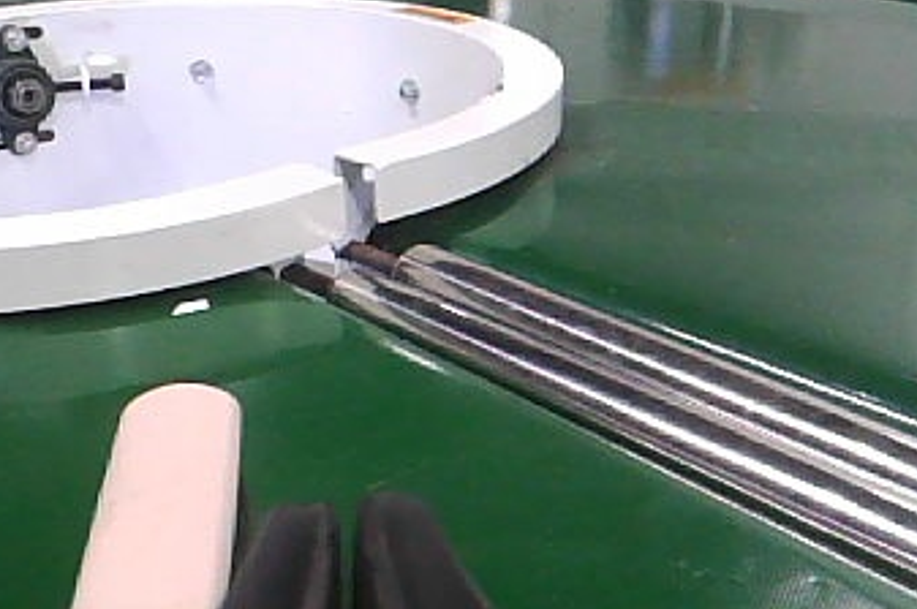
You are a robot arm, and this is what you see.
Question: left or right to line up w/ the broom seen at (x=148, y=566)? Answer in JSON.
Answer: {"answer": "left"}

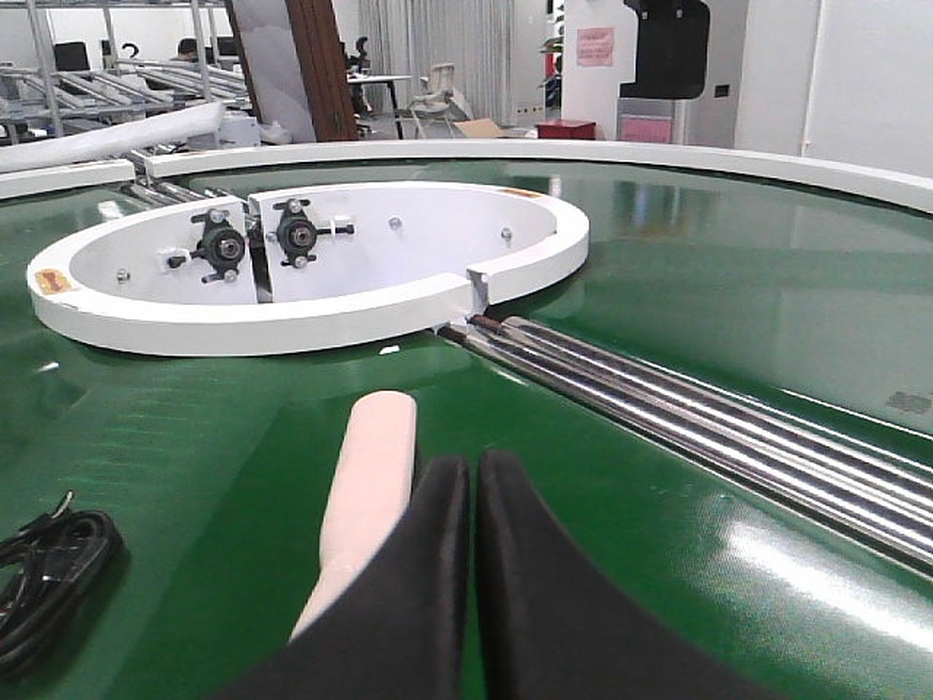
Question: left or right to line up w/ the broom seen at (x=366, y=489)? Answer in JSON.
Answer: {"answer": "left"}

